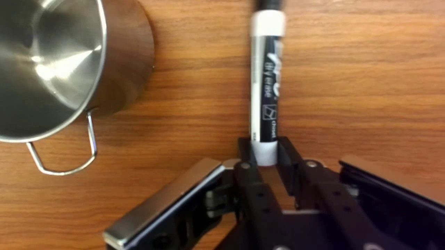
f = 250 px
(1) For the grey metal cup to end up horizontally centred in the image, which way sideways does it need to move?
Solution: right
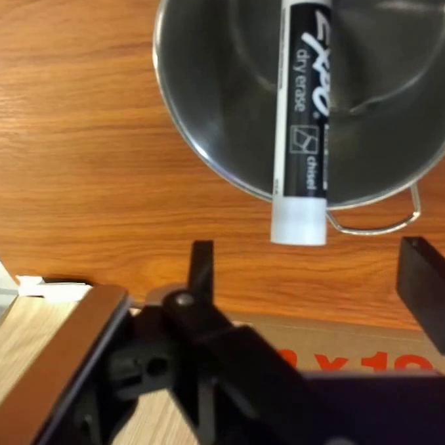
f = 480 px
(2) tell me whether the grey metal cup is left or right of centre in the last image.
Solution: right
